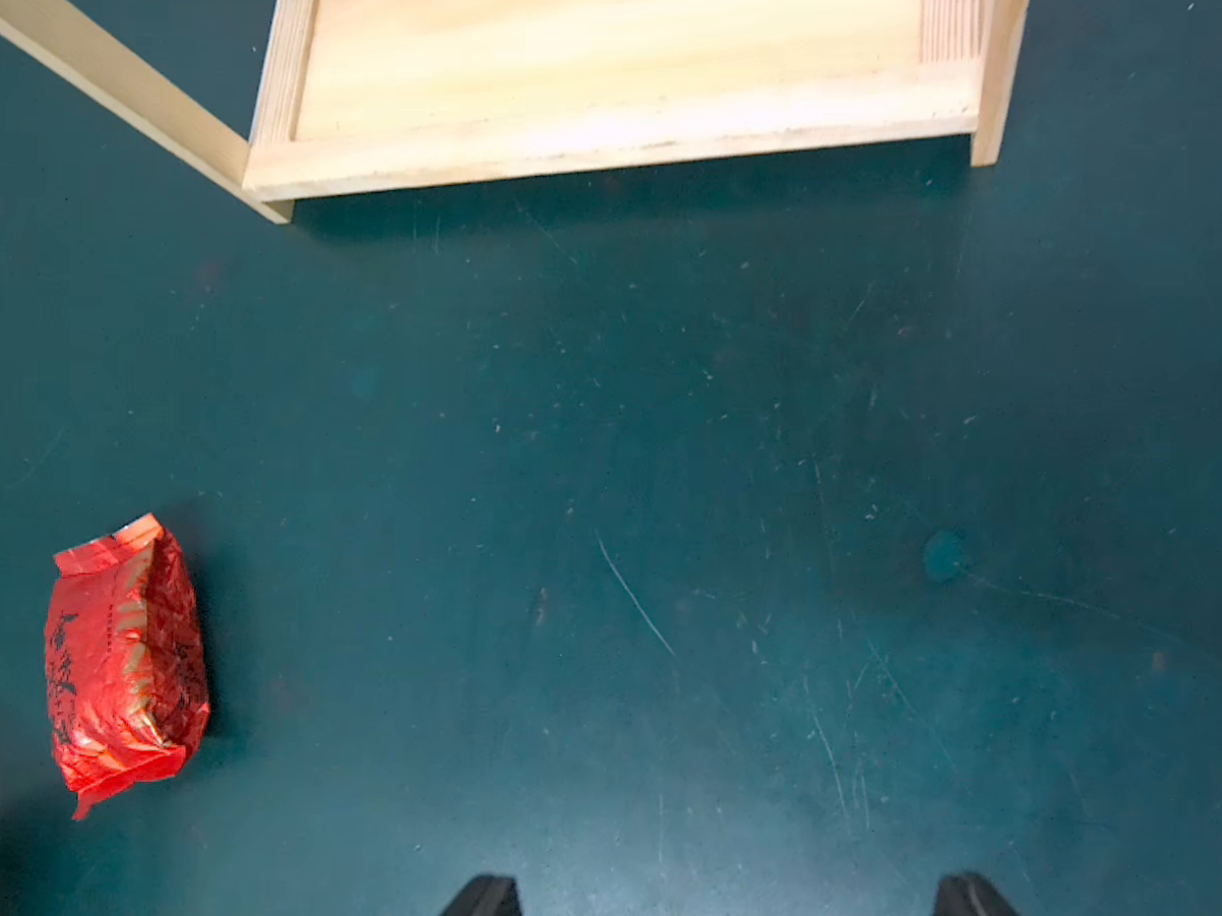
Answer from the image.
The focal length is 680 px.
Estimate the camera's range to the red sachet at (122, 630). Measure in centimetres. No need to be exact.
26 centimetres
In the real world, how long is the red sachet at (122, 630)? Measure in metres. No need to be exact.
0.09 metres
